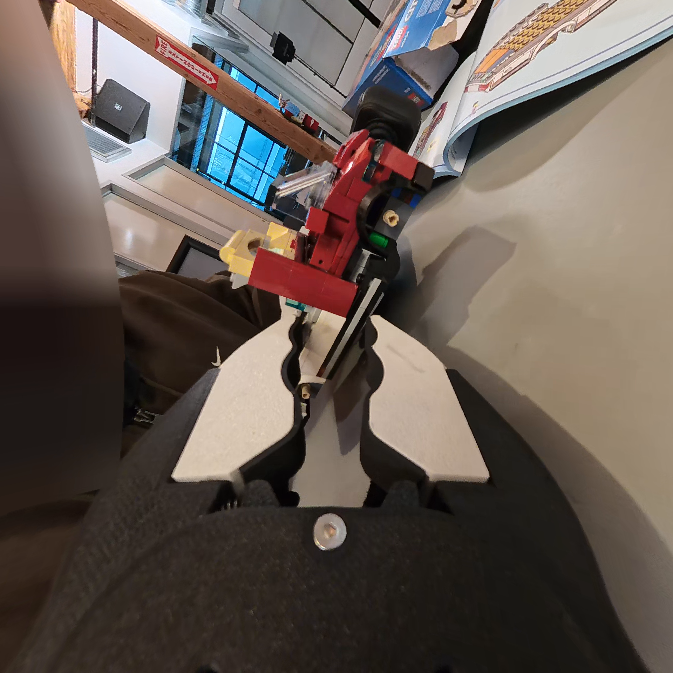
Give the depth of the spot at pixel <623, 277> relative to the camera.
107 millimetres
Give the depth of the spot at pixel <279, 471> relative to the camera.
72 millimetres
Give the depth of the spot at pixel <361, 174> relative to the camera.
113 millimetres
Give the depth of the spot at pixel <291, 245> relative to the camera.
153 millimetres
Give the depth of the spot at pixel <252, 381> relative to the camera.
88 millimetres
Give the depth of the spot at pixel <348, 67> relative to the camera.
4539 millimetres
